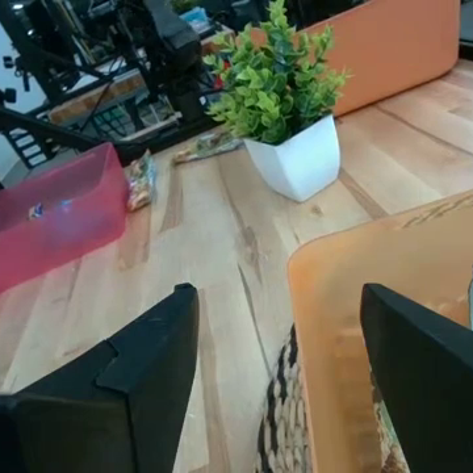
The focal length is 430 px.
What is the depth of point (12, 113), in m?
0.655
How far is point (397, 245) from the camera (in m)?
0.232
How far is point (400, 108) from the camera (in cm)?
50.5
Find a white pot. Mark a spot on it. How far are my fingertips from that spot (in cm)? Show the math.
Where the fingertips would meet: pixel (290, 305), depth ≈ 10.9 cm
White pot: pixel (298, 163), depth ≈ 38.5 cm
Forward = object depth - fingertip depth = 38.5 - 10.9 = 27.6 cm
Right of the fingertips ≈ 3.5 cm
Down from the fingertips ≈ -8.0 cm
Distance = sqrt(forward^2 + right^2 + down^2) = sqrt(27.6^2 + 3.5^2 + (-8.0)^2) = 28.9 cm
